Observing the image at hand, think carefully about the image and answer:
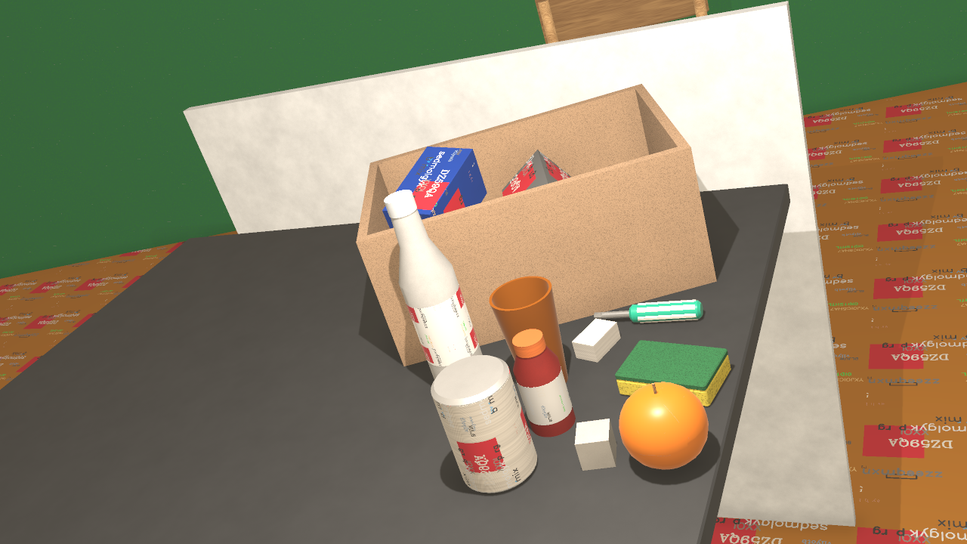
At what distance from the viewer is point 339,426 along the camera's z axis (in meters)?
1.023

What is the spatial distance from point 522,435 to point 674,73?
712mm

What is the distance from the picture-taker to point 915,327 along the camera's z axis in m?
2.109

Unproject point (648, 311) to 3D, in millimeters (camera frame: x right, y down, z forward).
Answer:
(183, 44, 1019)

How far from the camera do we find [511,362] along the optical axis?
1.039 metres

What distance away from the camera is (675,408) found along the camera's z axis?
78.2 cm

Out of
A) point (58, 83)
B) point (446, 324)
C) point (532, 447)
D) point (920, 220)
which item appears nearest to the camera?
point (532, 447)

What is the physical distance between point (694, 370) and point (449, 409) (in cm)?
24.7

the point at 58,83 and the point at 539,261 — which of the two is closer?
the point at 539,261

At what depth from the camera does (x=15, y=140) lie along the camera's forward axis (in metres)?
3.926

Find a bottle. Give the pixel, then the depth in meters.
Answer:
(542, 385), 0.874 meters

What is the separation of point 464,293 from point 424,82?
569 mm

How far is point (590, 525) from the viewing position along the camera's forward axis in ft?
2.568

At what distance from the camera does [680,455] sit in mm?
782

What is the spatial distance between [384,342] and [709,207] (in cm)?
46.8

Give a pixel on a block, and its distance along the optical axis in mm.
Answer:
(596, 340), 990 mm

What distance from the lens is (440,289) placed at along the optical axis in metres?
0.955

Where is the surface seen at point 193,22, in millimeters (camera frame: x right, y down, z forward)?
(-1116, -959, 3537)

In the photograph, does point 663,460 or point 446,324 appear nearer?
point 663,460
